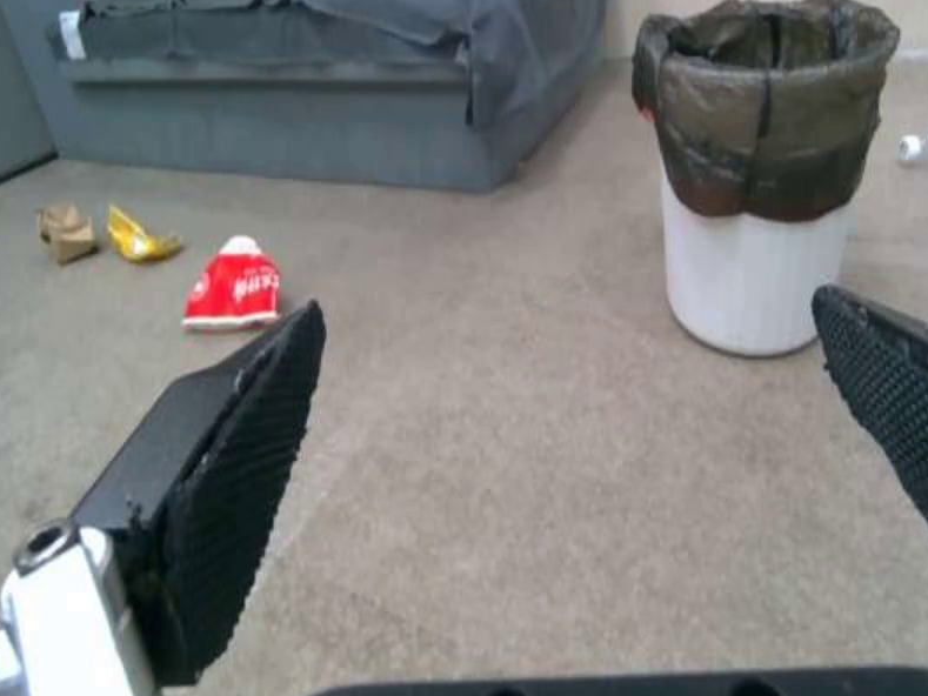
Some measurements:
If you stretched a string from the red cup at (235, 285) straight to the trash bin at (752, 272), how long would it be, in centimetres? 67.7 cm
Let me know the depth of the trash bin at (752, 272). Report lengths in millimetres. 620 mm
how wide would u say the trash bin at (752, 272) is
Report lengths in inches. 7.9 in
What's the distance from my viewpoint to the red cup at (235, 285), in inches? 32.0 in
